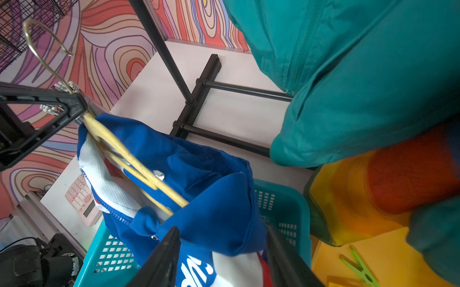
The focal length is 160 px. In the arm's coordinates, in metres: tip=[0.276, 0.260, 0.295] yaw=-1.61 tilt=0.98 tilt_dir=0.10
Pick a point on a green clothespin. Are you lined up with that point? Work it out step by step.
Green clothespin: at (363, 272)
Where the gripper would land if it went straight down: (248, 237)
Error right in the image ≈ 0.191 m
Error up in the image ≈ -0.046 m
Image right, in the arm's axes = (cos(yaw), sin(yaw)) = (cos(-1.61), sin(-1.61)) = (-0.039, -0.999)
Image up, in the arm's axes = (-sin(yaw), cos(yaw)) = (0.999, -0.039)
Move = error right * image right + error up * image up = 0.191 * (-0.039, -0.999) + (-0.046) * (0.999, -0.039) = (-0.053, -0.189) m
Target = tip + move = (0.276, 0.260) + (-0.053, -0.189) = (0.223, 0.071) m
Distance to move = sqrt((-0.053)^2 + (-0.189)^2) = 0.196 m
Lined up (within 0.02 m)? 0.196 >= 0.02, so no
